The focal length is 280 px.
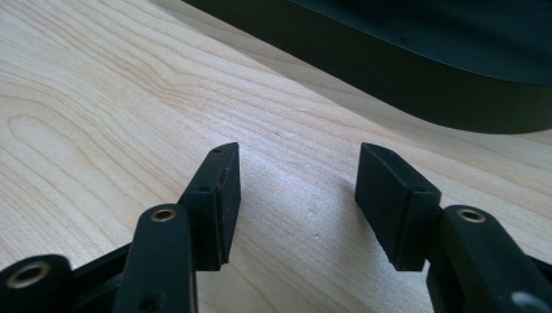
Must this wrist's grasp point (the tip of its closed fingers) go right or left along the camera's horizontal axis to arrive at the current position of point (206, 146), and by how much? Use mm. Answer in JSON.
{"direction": "left", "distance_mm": 38}

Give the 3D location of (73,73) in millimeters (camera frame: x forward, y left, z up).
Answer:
(143, 103, 42)

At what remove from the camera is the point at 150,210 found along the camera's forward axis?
6.5 centimetres

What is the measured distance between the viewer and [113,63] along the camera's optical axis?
14.7cm

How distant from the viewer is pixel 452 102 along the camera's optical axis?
113 millimetres

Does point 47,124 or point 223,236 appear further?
point 47,124

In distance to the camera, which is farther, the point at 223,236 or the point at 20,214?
the point at 20,214

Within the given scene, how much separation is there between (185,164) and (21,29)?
138 millimetres

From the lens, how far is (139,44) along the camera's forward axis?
153mm

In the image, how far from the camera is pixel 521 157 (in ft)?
0.39

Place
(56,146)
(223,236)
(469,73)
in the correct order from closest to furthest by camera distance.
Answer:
1. (223,236)
2. (469,73)
3. (56,146)

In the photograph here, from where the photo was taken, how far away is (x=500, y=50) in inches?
5.74

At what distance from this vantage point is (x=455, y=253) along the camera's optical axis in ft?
0.19

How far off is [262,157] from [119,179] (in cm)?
5.8

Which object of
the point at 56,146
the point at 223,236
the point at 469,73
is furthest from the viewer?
the point at 56,146

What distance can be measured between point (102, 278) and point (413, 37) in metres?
0.17

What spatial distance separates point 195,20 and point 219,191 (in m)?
0.13

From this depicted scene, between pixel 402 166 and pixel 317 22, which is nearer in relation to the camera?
pixel 402 166

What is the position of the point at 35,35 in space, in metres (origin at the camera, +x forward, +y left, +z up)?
(0.157, 0.134, 0.067)

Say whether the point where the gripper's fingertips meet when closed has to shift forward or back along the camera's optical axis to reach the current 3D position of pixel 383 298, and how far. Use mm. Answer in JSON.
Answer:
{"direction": "back", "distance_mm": 20}

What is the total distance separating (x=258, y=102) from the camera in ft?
0.44

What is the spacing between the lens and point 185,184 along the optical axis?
0.370 feet

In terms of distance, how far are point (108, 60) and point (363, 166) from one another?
0.14m

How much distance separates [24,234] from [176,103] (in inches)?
2.99

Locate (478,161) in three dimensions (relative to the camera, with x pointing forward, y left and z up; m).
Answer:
(0.118, -0.085, -0.002)

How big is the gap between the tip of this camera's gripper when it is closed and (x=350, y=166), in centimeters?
2.3

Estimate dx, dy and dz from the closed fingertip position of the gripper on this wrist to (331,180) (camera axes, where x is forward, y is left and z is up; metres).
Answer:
(0.001, -0.013, -0.003)
